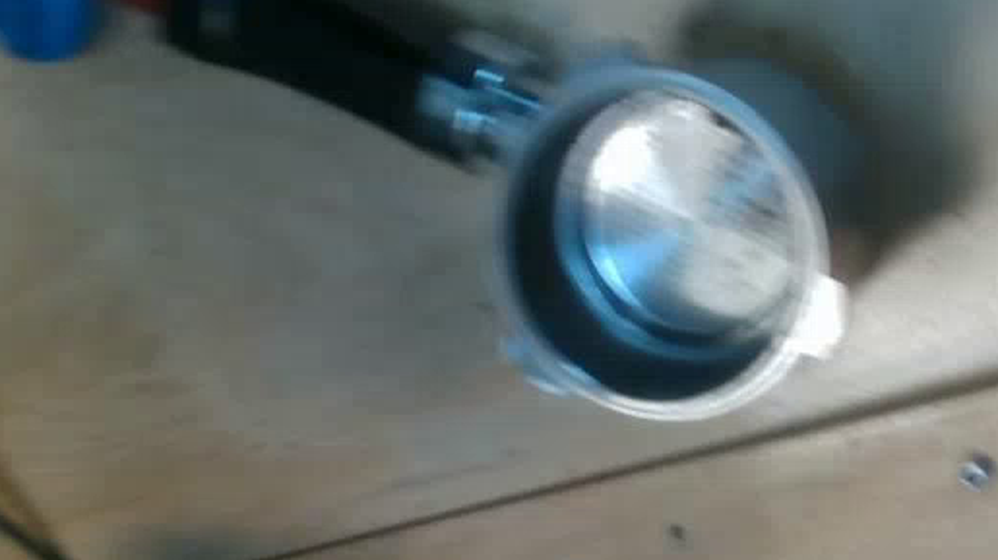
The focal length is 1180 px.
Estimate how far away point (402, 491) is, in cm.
30.7
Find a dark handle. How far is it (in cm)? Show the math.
Location: (241, 16)
Opposite edges: (297, 88), (335, 3)
Size in pixels = sqrt((335 - 297)^2 + (88 - 3)^2) = 93 px
True size: about 1.9 cm
Depth = focal length * true size / size in pixels = 1180 * 1.9 / 93 = 24.1 cm
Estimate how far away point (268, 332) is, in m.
0.311
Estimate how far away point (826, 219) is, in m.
0.178
